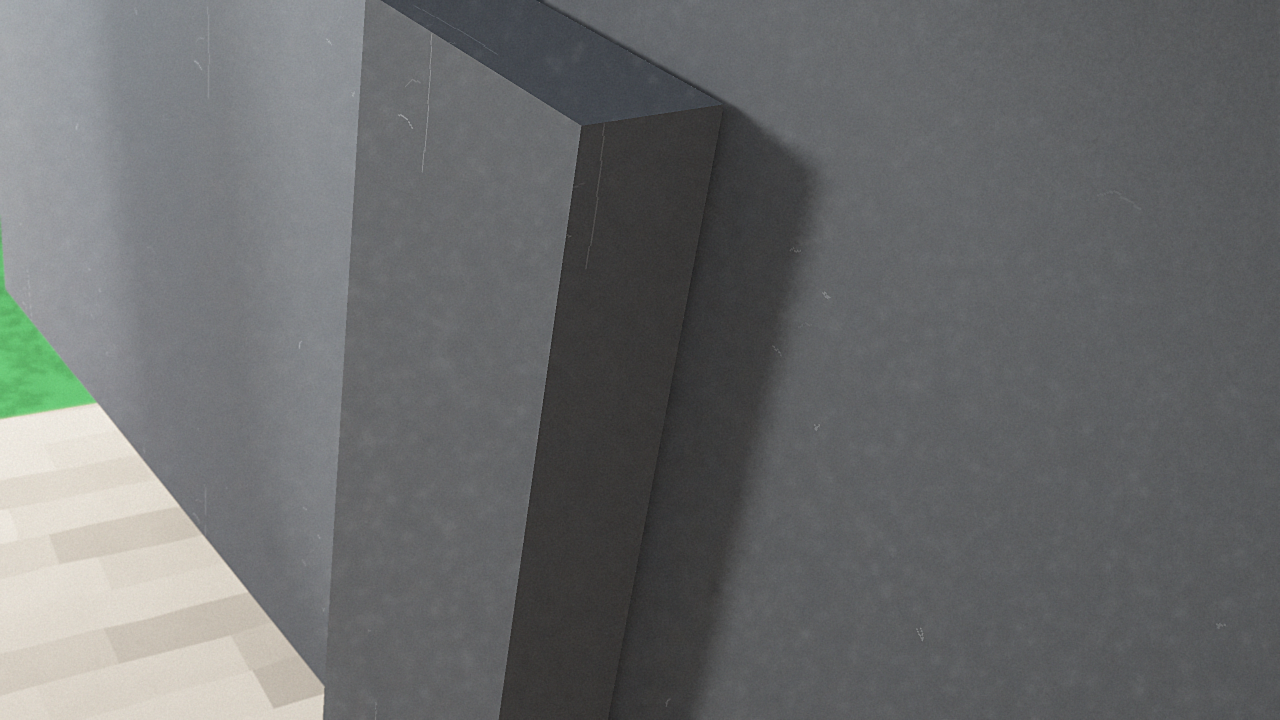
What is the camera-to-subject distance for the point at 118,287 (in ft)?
1.37

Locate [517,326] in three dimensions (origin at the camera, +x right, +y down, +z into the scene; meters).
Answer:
(-0.018, -0.005, 0.214)

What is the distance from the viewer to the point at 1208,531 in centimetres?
16.4

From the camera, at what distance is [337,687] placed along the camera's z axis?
292 millimetres

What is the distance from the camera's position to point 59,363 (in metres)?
1.82

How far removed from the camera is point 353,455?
0.868ft

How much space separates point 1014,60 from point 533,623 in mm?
118

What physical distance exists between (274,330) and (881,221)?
0.19m

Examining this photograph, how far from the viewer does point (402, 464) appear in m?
0.25

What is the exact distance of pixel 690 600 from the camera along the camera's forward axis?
0.790ft

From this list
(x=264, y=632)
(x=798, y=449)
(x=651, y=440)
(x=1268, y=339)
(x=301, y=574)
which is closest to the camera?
(x=1268, y=339)

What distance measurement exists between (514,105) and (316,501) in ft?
0.55

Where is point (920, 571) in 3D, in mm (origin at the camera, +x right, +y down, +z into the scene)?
(38, 28, 199)

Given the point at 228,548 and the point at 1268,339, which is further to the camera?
the point at 228,548

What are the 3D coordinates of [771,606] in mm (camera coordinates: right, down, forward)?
(20, 37, 225)

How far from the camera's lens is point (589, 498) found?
23.1 cm

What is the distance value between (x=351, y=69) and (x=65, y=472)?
0.34 meters

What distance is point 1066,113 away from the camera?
167mm

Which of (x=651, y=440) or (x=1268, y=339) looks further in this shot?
(x=651, y=440)

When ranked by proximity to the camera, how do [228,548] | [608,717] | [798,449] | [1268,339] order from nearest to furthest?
[1268,339]
[798,449]
[608,717]
[228,548]

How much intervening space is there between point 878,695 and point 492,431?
69 mm

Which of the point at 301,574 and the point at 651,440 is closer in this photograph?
the point at 651,440

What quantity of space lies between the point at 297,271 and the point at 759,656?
0.15m
